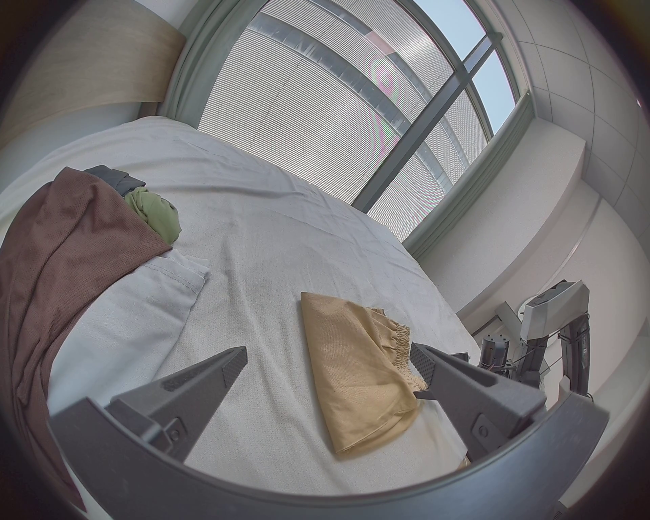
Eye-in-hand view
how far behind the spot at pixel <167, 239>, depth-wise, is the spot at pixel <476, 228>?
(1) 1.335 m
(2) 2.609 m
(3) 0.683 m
(1) 1.335 m
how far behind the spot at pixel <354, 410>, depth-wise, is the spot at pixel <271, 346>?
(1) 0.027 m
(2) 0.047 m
(2) 0.047 m
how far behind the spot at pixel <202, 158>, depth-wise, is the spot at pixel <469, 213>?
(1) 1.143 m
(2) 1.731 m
(1) 1.143 m
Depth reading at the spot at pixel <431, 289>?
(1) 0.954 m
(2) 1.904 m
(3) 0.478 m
(1) 0.954 m
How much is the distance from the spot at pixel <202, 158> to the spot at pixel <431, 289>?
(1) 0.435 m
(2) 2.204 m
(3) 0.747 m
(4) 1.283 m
(4) 1.283 m
